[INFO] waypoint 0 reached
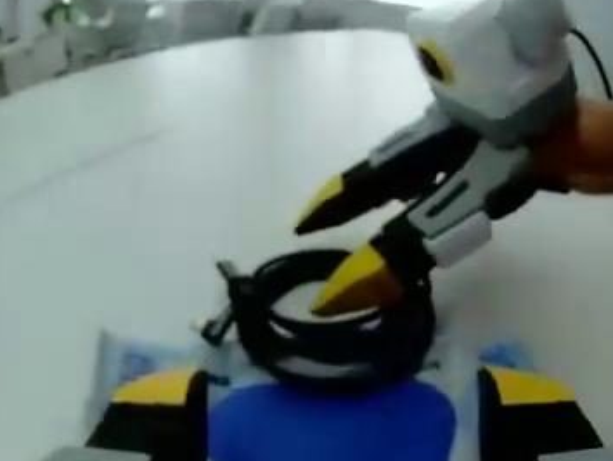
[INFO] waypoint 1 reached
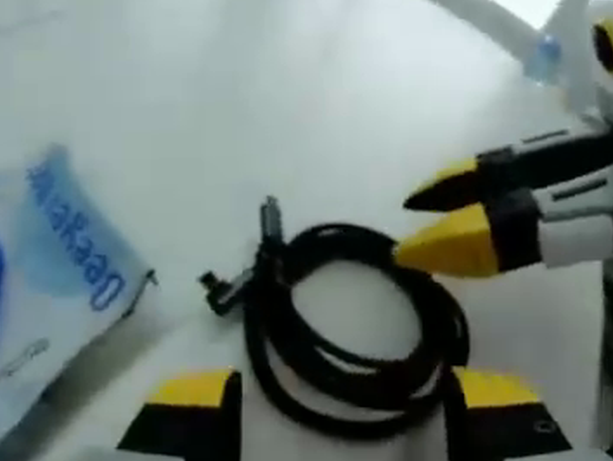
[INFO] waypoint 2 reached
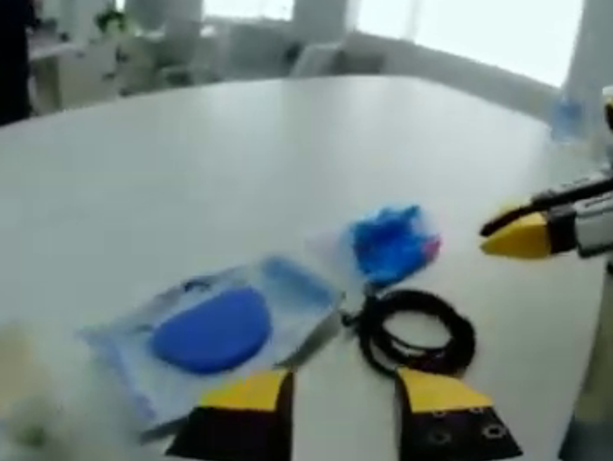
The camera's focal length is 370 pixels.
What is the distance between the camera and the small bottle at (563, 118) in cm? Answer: about 114.0 centimetres
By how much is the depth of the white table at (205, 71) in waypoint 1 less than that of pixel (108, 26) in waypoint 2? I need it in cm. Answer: 227.2 centimetres
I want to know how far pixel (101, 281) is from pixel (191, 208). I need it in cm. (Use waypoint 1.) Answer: about 7.2 centimetres
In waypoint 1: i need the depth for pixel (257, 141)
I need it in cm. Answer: about 23.3 centimetres
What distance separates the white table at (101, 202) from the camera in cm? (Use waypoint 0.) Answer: about 28.8 centimetres
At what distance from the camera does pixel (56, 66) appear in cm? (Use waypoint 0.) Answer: about 225.1 centimetres
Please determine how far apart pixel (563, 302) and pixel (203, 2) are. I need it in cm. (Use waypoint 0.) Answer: about 256.7 centimetres
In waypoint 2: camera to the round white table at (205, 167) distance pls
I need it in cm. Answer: about 58.3 centimetres
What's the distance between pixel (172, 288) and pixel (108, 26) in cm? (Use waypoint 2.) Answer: about 331.0 centimetres
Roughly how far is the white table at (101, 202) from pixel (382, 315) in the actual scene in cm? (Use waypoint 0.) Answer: about 25.4 centimetres
